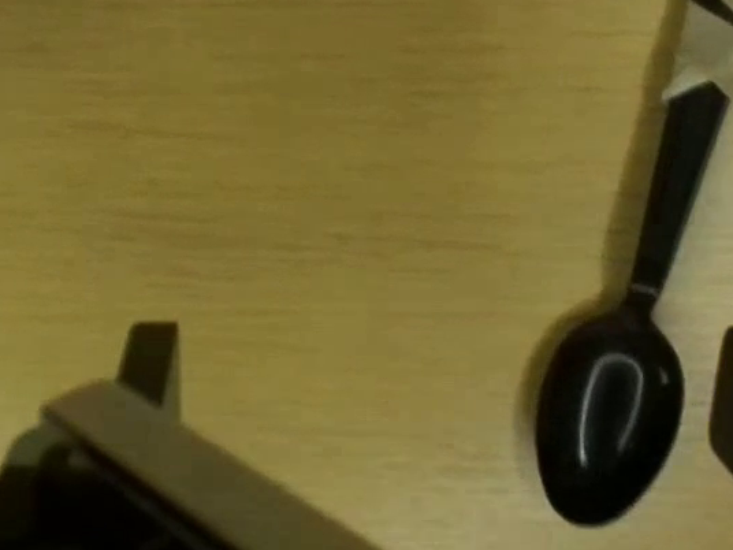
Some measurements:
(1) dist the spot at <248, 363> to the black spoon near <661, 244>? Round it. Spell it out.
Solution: eleven centimetres
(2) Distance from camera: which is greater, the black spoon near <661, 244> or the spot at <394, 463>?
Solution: the spot at <394, 463>
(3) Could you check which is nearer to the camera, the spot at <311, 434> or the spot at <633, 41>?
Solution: the spot at <633, 41>
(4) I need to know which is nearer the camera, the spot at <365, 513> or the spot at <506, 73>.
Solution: the spot at <506, 73>
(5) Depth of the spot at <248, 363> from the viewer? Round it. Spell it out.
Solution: twenty-nine centimetres
